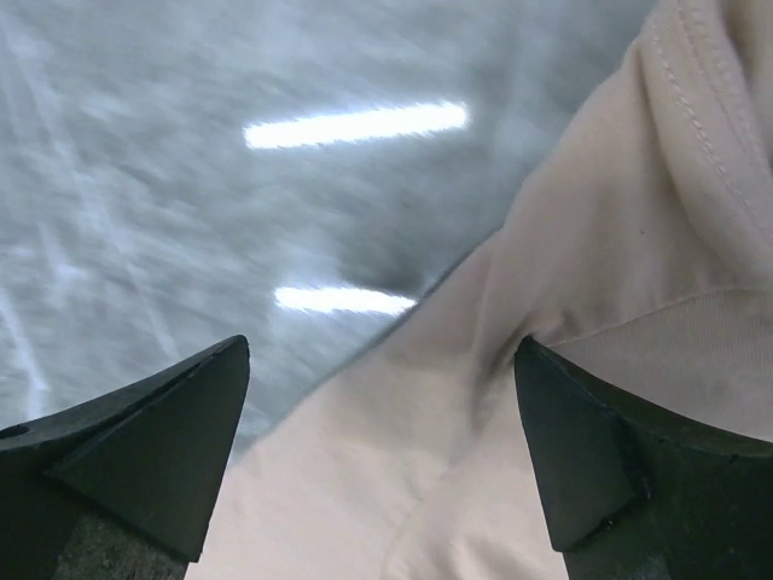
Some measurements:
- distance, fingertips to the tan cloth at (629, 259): 0.077 m
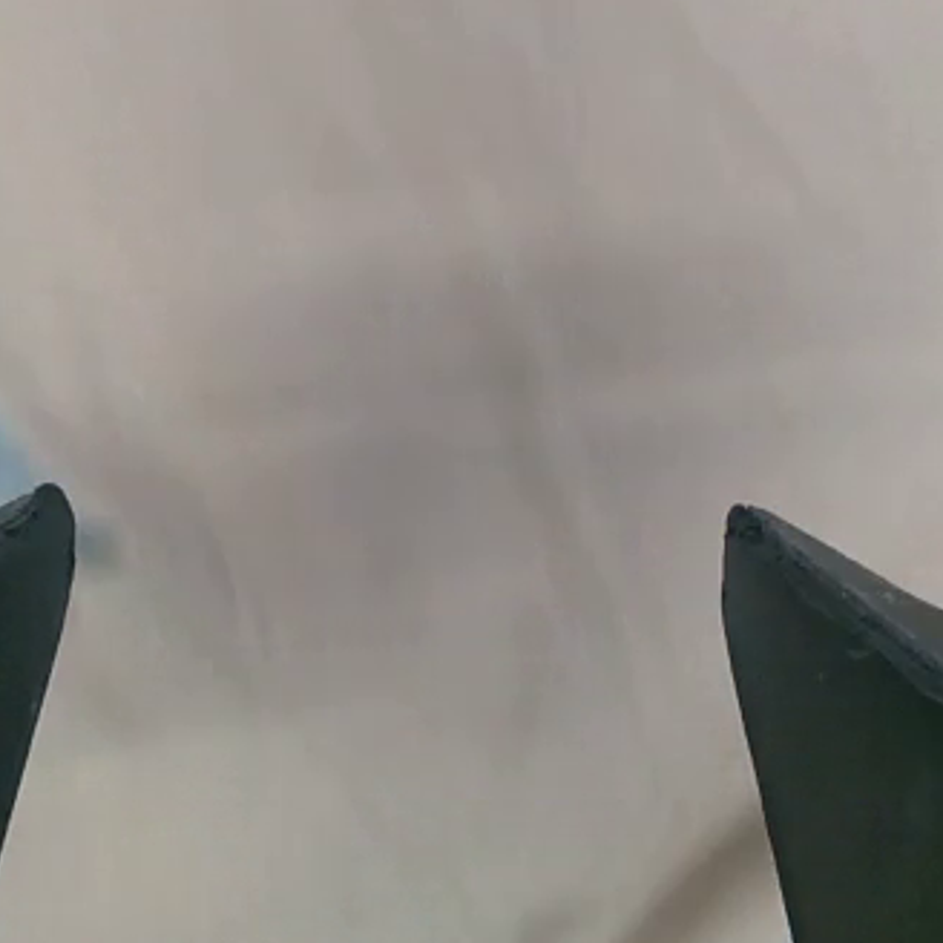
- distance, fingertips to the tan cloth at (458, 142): 0.139 m
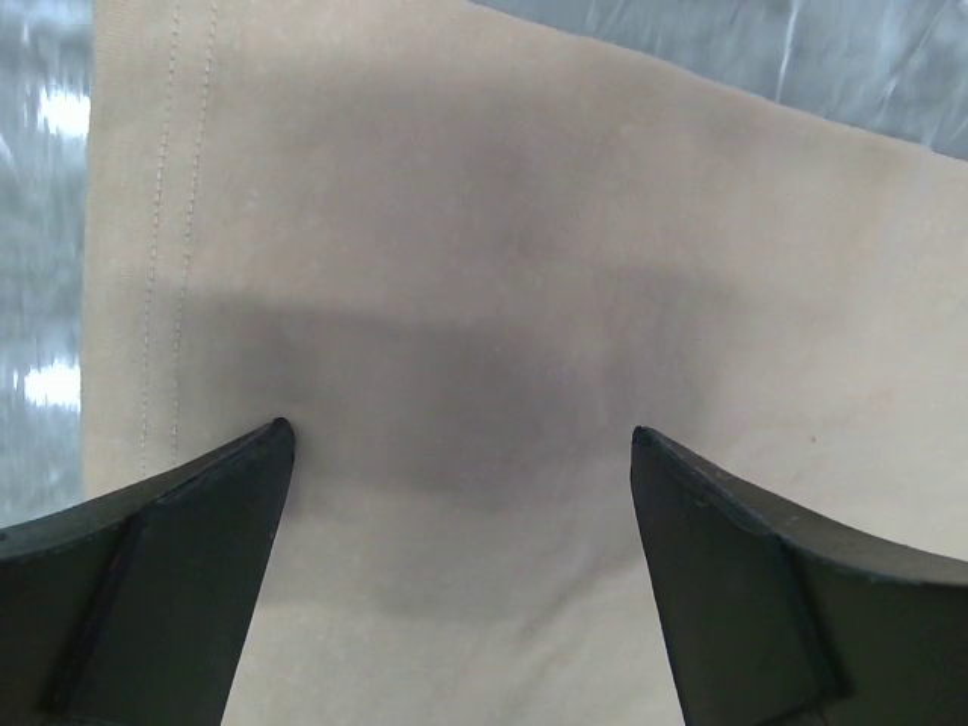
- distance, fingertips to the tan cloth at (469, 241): 0.050 m
